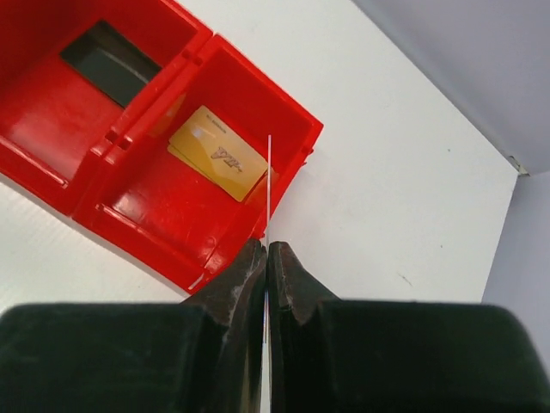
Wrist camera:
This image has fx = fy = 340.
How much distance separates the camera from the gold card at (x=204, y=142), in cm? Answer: 32.8 centimeters, roughly.
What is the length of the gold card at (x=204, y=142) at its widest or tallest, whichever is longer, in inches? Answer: Looks like 3.5 inches.
